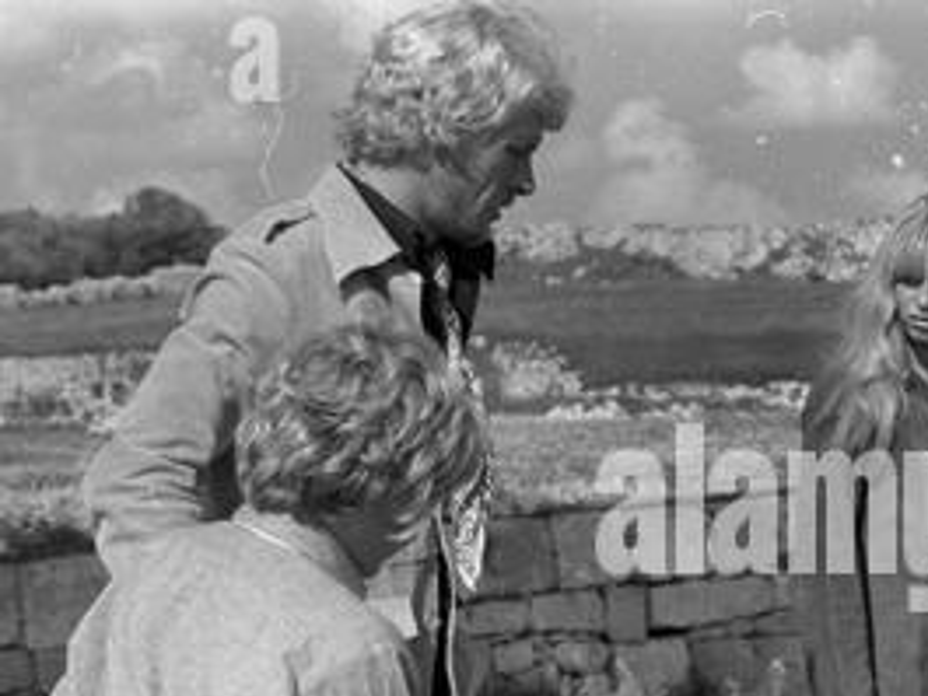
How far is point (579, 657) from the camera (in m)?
7.980
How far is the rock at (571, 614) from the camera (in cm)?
801.6
